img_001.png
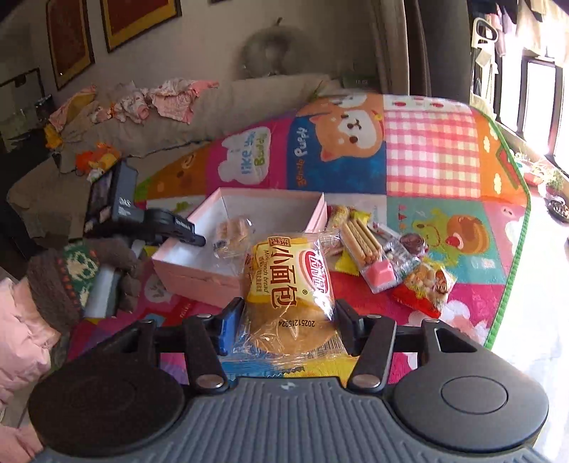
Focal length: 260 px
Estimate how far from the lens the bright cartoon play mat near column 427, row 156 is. It's 439 millimeters away.
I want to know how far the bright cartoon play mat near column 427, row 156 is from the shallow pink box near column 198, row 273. Around 444 millimeters, point to point.
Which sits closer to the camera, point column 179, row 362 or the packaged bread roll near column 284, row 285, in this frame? The packaged bread roll near column 284, row 285, by the look of it.
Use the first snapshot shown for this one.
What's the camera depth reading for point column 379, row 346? Roughly 73 millimeters from the viewpoint.
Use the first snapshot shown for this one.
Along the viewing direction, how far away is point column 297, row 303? Maybe 114 millimeters.
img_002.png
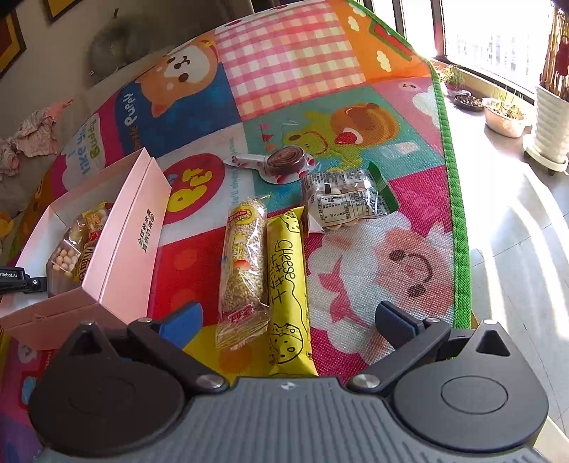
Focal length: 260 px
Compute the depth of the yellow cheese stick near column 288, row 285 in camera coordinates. I'd estimate 154 millimeters.
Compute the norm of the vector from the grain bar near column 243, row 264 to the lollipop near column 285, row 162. approx 136 millimeters
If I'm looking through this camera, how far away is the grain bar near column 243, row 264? 168 millimeters or so.
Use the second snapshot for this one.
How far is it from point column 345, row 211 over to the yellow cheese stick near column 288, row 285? Around 75 millimeters, point to point.
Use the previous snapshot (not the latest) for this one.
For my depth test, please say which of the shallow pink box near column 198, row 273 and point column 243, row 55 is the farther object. I'd go with point column 243, row 55.
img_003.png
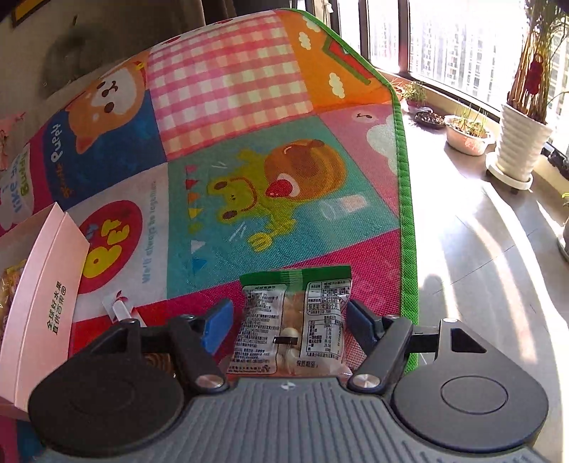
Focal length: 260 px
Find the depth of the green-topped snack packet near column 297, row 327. I'd estimate 122 millimeters.
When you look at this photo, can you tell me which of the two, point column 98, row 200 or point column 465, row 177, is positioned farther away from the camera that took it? Point column 465, row 177 is the farther one.
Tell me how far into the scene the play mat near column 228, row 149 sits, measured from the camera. I'd say 295 millimeters.
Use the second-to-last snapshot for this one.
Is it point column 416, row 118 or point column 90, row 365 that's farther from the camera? point column 416, row 118
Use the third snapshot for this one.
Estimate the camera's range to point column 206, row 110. About 292 millimeters from the camera.
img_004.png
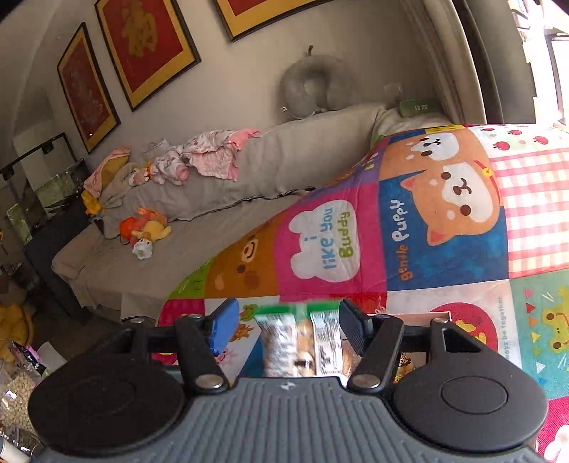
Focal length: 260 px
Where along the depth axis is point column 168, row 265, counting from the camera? Depth: 1046 millimeters.
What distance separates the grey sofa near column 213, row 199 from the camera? I'd say 1310 millimeters.
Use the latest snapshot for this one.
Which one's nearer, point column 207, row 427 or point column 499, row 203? Point column 207, row 427, I think.
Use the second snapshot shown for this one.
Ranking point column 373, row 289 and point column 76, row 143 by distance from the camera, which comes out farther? Point column 76, row 143 is further.
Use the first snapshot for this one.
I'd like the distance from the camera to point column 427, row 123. Roughly 435 millimeters from the viewpoint.
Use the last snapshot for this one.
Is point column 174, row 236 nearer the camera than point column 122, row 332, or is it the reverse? Point column 122, row 332, it seems.
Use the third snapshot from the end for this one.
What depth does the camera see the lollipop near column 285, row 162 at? 263 millimeters from the camera.
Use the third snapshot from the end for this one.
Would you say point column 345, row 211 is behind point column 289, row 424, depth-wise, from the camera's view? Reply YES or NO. YES.
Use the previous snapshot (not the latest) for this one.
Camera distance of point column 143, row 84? That's 269 millimeters.
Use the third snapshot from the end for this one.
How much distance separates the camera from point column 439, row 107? Point column 439, row 107 sits about 278 millimeters away.
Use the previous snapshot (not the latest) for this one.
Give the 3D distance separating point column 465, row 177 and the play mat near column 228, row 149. My estimate is 1303 millimeters.
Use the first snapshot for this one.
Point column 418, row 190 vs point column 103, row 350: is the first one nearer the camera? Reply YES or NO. NO.
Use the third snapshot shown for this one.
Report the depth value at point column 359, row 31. 2256 millimeters.
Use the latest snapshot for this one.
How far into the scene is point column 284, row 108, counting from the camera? Its depth is about 1086 millimeters.
